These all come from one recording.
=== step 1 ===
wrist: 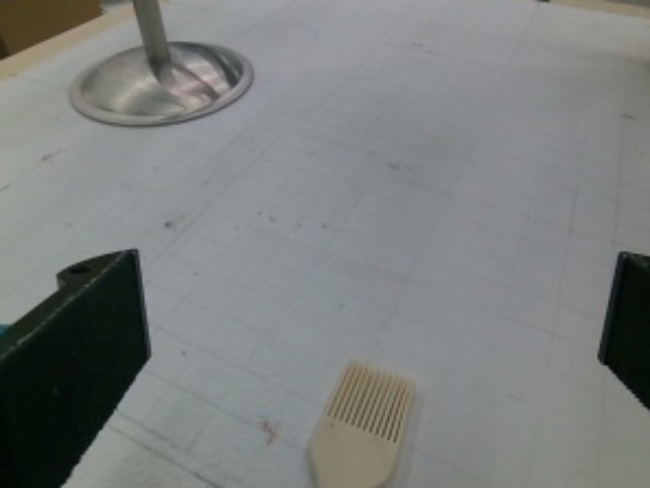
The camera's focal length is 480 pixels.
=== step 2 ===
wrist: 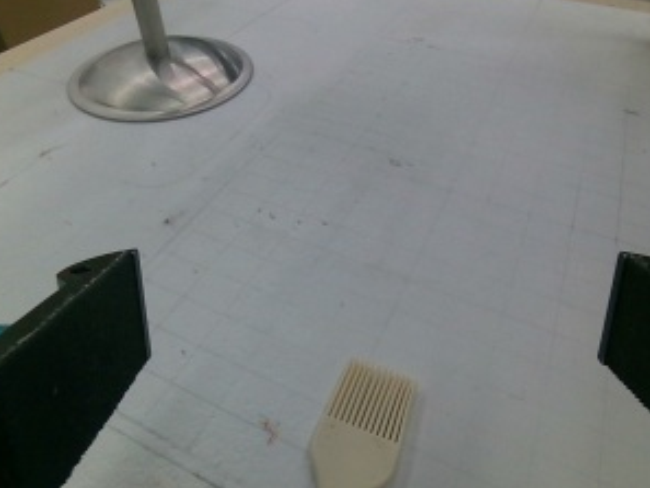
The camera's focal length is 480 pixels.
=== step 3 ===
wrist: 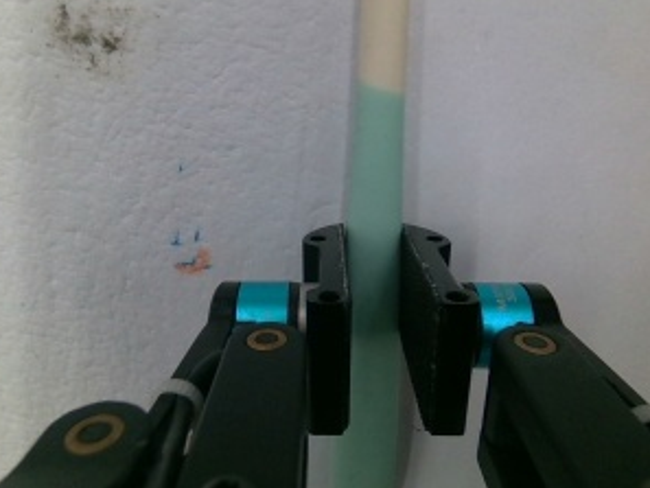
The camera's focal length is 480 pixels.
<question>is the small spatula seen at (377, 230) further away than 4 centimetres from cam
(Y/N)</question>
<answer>Y.</answer>
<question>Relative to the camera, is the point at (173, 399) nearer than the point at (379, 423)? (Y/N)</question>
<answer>Y.</answer>
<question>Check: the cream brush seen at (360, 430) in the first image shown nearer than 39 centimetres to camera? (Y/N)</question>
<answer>Y.</answer>
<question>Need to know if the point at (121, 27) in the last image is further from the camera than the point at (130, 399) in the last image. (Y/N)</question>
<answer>N.</answer>
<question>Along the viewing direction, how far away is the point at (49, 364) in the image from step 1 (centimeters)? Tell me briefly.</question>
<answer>It's about 6.4 centimetres away.</answer>
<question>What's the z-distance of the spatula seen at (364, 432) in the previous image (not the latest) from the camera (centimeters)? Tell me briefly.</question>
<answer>About 18.0 centimetres from the camera.</answer>
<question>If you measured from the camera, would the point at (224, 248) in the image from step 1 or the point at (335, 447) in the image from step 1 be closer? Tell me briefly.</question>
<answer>The point at (335, 447) in the image from step 1.</answer>
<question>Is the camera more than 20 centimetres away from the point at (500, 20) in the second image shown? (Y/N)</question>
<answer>Y.</answer>
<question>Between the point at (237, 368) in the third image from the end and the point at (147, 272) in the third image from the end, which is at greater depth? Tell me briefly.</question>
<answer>That's the point at (147, 272) in the third image from the end.</answer>
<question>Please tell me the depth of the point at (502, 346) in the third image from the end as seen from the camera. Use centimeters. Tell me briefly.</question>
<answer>21.5 centimetres, roughly.</answer>
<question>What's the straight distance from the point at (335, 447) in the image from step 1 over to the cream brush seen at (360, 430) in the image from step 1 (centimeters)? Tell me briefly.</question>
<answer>Approximately 1.2 centimetres.</answer>
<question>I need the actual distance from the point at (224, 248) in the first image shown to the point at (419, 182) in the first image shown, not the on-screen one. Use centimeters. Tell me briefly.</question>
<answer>approx 12.8 centimetres</answer>
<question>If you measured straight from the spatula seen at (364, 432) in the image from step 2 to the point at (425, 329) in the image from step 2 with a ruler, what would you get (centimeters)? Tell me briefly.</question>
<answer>6.0 centimetres or so.</answer>
